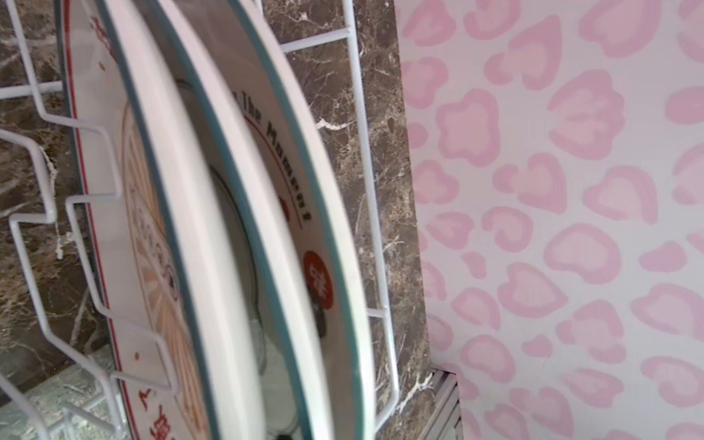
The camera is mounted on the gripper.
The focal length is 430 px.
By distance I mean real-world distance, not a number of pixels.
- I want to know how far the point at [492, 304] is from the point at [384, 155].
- Close to 0.285 m.
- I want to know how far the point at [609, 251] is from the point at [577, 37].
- Close to 0.226 m.
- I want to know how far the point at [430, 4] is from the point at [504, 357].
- Close to 0.460 m.
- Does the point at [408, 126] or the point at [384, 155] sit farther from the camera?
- The point at [408, 126].
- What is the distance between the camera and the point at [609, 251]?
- About 0.565 m from the camera.
